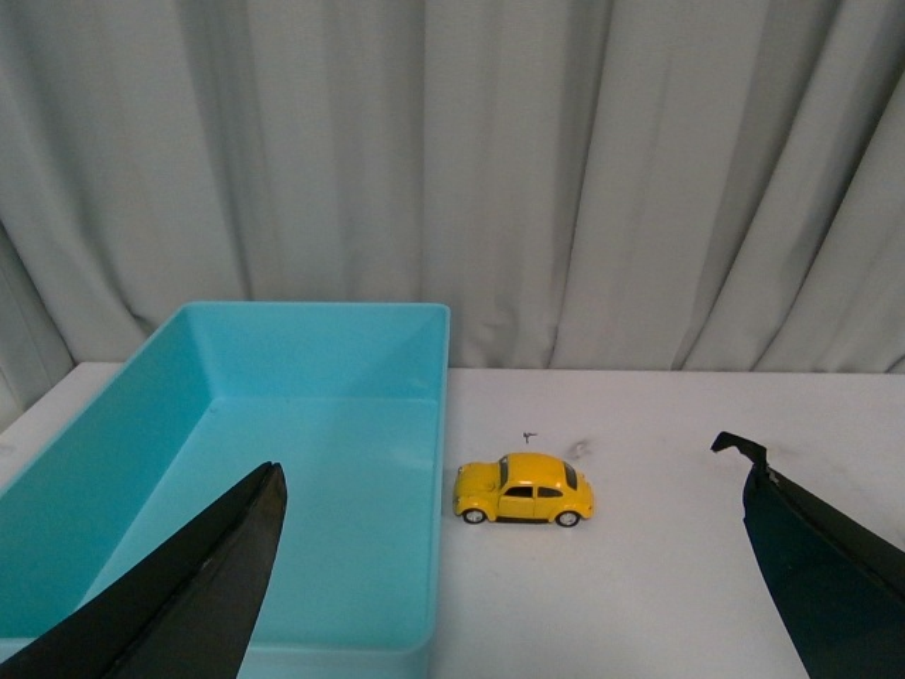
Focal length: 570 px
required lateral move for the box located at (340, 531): Left
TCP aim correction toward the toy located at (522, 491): Right by 1.7 in, down by 9.0 in
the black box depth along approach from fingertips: Not found
